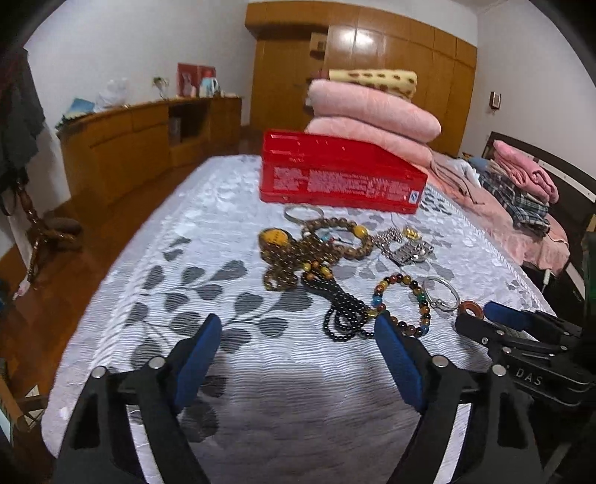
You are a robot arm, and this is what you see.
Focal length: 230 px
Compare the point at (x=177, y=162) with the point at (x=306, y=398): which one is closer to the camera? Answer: The point at (x=306, y=398)
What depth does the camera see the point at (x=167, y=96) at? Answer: 1612mm
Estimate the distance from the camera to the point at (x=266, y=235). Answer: 215mm
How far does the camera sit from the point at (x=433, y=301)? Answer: 178mm
